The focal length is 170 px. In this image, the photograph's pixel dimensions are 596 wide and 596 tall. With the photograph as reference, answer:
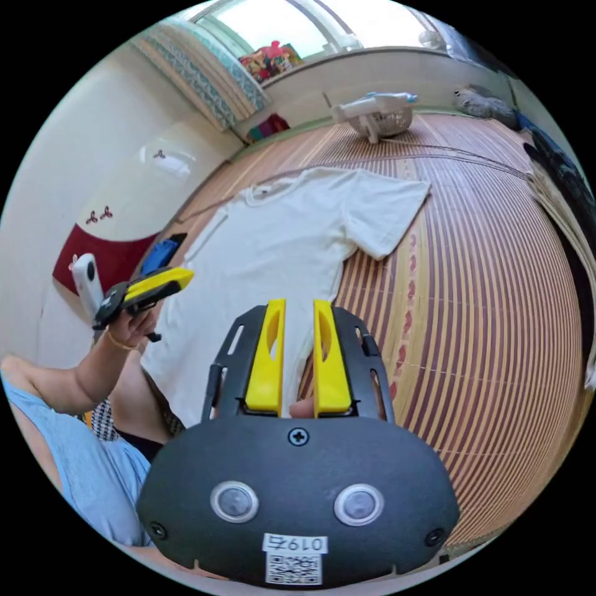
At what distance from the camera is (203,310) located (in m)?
0.37

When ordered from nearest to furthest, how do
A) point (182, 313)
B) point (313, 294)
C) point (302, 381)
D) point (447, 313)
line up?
1. point (447, 313)
2. point (302, 381)
3. point (313, 294)
4. point (182, 313)

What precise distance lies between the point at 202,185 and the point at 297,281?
4.782 ft

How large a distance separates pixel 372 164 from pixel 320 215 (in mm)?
236

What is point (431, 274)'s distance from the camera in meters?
0.18

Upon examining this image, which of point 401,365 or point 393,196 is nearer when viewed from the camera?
point 401,365

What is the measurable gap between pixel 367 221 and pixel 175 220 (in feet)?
4.40

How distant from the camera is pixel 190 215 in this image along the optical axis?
94.0 centimetres

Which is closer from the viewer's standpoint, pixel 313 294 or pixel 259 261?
pixel 313 294

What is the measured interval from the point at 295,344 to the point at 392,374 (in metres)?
0.13

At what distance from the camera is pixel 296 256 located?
30.0cm

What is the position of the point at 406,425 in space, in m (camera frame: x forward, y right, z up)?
(0.134, 0.113, -0.129)

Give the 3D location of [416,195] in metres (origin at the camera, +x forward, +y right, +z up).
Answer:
(0.232, 0.206, 0.187)

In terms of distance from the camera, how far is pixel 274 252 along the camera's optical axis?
1.092ft

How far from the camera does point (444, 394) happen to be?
127 mm

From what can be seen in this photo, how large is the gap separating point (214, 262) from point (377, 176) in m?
0.45

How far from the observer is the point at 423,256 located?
199mm

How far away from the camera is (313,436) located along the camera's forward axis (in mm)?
44

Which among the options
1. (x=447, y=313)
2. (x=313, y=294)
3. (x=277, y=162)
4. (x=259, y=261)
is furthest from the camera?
(x=277, y=162)

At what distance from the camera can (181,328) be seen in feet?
1.28

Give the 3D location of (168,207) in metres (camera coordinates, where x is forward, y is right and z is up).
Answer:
(0.945, -0.961, 0.690)

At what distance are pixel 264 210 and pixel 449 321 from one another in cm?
46.6

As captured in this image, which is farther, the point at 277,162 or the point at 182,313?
the point at 277,162
